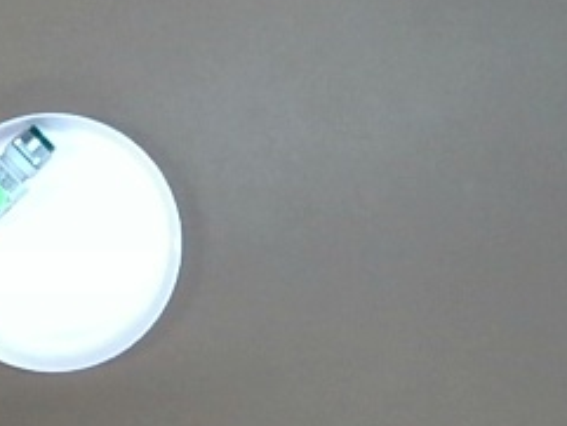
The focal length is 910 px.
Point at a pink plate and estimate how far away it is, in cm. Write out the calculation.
Position in the image: (83, 288)
Opposite edges: (52, 114), (52, 373)
Apparent span = 373 - 114 = 259 px
Real span: about 18.6 cm
Distance = focal length * real span / apparent span = 910 * 18.6 / 259 = 65.4 cm
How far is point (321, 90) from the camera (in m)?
0.67
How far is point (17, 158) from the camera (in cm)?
64.0
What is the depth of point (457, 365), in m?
0.68
